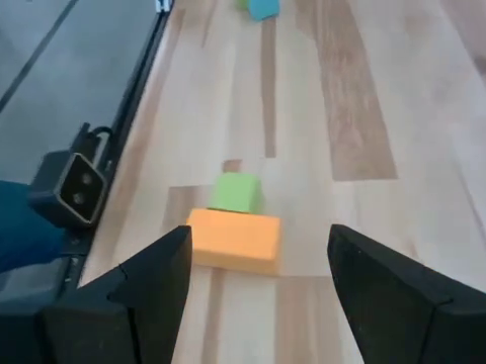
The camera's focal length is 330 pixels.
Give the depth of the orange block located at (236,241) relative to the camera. 205 mm.
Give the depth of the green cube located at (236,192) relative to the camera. 225 mm.
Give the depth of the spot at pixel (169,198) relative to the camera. 267 mm.
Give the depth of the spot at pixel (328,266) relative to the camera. 217 mm.
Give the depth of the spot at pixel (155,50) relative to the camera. 396 mm.
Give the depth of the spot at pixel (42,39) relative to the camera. 2256 mm.
